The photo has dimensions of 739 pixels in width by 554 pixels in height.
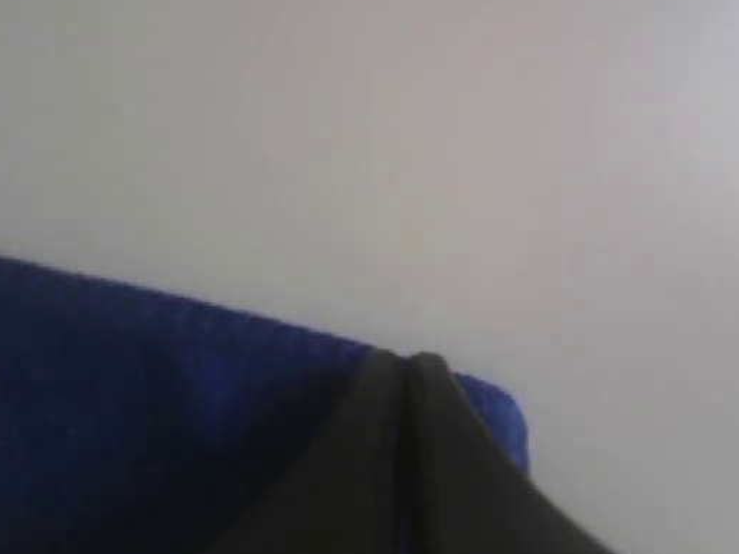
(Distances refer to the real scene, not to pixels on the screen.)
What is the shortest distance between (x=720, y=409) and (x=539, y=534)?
0.078 metres

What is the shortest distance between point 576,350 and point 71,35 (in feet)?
0.336

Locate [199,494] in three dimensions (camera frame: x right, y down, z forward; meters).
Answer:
(-0.027, 0.034, 0.116)

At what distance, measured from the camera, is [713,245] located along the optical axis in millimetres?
132

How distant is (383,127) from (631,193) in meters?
0.048

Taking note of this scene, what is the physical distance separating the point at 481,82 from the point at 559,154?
2.0cm

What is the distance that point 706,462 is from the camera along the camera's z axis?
0.131 meters

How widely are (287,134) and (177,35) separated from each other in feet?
0.081

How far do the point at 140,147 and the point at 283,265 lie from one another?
1.21 inches

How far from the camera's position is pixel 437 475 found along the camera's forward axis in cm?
8.2

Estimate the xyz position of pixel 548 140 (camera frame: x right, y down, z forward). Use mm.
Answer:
(33, -25, 128)

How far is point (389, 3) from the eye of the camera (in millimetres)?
125

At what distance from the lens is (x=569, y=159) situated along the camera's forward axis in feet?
0.422

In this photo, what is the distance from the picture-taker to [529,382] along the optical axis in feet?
0.417

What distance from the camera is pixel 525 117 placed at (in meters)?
0.128

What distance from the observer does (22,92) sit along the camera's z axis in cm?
11.7

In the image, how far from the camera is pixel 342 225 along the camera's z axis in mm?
123

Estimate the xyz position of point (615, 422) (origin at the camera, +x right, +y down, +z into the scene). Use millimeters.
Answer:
(44, 26, 129)
